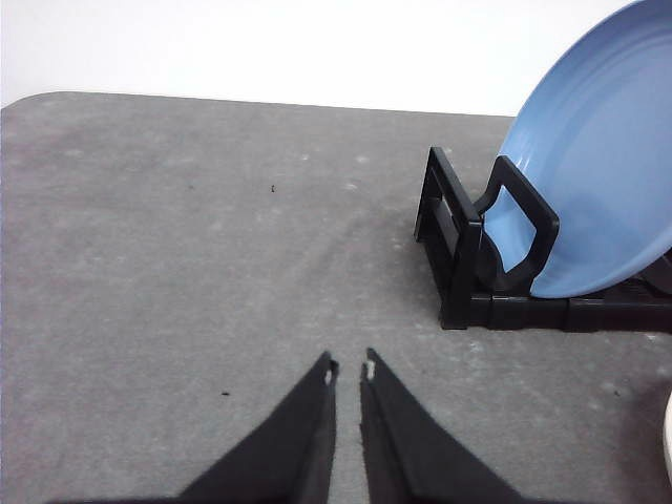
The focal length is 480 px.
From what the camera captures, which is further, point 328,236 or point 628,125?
point 328,236

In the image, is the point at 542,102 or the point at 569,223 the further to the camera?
the point at 542,102

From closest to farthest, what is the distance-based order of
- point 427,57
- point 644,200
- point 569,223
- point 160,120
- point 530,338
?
point 644,200
point 530,338
point 569,223
point 160,120
point 427,57

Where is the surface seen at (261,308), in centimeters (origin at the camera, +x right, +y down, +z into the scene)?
(-5.8, 3.8, 31.6)

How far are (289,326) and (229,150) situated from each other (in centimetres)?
30.7

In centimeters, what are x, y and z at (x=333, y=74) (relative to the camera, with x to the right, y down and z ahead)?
(-2.4, -25.6, 68.9)

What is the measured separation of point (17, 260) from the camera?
0.34m

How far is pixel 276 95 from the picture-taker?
2.307ft

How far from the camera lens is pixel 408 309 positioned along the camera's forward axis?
32.7 cm

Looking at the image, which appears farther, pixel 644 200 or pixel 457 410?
pixel 644 200

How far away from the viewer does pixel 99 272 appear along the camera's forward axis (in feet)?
1.10

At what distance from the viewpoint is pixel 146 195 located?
436 mm

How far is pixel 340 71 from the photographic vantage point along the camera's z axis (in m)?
0.69

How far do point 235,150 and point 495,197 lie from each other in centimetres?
30.6

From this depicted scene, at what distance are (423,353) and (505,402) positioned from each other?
0.175 ft

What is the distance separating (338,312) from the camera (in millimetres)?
318

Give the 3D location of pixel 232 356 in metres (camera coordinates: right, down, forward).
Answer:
(-0.068, 0.061, 0.278)

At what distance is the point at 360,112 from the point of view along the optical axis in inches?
27.64

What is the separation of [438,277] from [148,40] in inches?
21.86

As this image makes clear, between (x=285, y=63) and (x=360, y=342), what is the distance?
1.681ft

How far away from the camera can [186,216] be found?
0.41 metres

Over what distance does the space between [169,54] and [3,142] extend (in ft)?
0.82

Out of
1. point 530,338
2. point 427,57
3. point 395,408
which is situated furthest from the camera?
point 427,57
